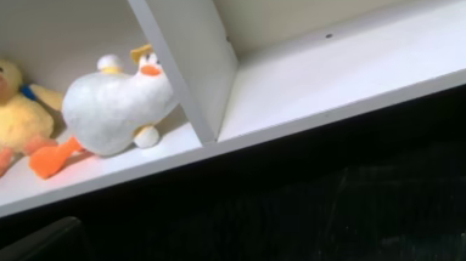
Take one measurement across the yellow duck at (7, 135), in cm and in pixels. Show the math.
True size ≈ 11.7 cm
Edge pixels: (3, 173), (17, 67)
Apparent size = √((17 − 3)² + (173 − 67)²) = 107 px
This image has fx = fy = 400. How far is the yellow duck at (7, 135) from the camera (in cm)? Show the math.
Depth = focal length × true size / apparent size = 400 × 11.7 / 107 = 43.7 cm
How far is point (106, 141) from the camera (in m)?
0.351
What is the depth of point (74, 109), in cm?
34.6
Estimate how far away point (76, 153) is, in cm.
37.9
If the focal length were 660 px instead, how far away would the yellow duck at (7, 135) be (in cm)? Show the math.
Depth = focal length × true size / apparent size = 660 × 11.7 / 107 = 72.2 cm
